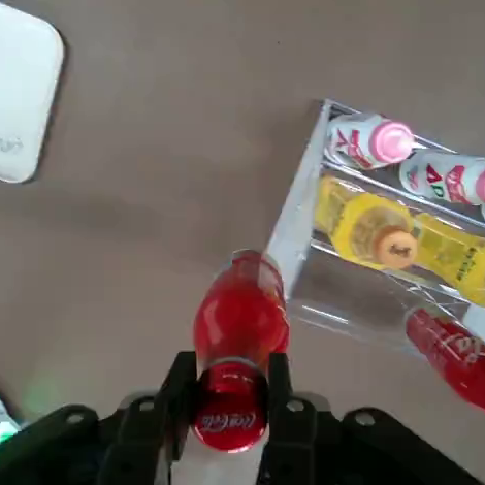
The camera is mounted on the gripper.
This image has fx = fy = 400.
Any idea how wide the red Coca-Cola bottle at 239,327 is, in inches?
~1.6in.
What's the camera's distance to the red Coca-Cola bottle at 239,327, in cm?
~17.5cm.
